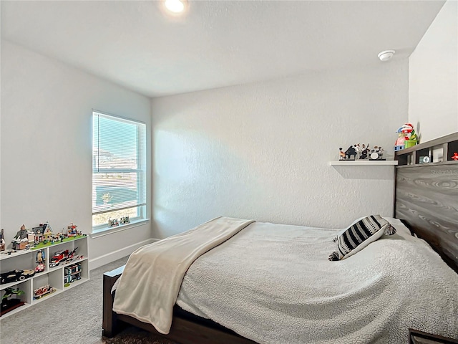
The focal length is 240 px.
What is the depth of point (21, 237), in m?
2.38
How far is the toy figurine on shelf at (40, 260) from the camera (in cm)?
246.7
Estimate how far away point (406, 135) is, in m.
2.40
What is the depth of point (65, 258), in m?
2.66
